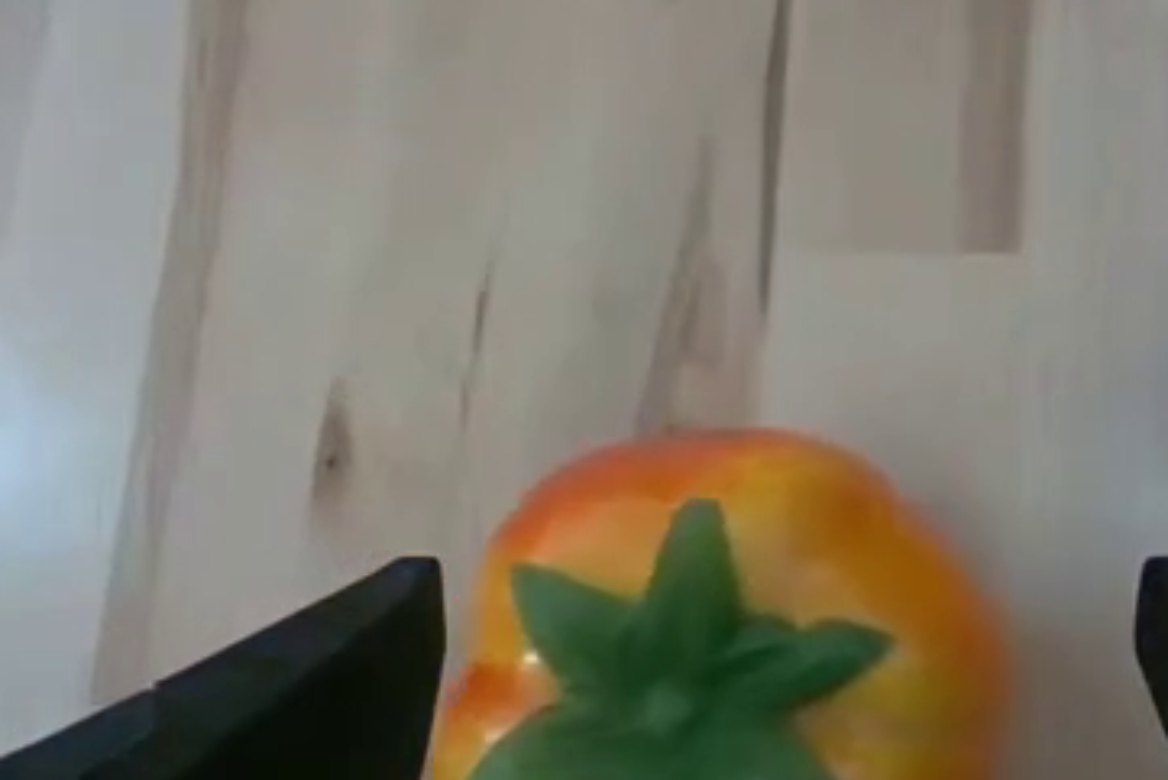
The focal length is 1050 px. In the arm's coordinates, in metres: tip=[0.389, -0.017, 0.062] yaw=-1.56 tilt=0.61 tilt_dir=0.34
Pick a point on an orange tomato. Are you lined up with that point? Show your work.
Orange tomato: at (713, 700)
Where the gripper would land if it went straight down: (811, 605)
Error right in the picture ≈ -0.010 m
Error up in the picture ≈ -0.011 m
Picture right, in the arm's axes = (cos(yaw), sin(yaw)) = (cos(-1.56), sin(-1.56)) = (0.011, -1.000)
Picture up, in the arm's axes = (-sin(yaw), cos(yaw)) = (1.000, 0.011)
Move = error right × picture right + error up × picture up = -0.010 × (0.011, -1.000) + (-0.011) × (1.000, 0.011) = (-0.011, 0.010) m
Target = tip + move = (0.389, -0.017) + (-0.011, 0.010) = (0.378, -0.007) m
Distance to move = √((-0.011)² + 0.010²) = 0.015 m
Lined up (within 0.02 m)? 0.015 < 0.02, so yes
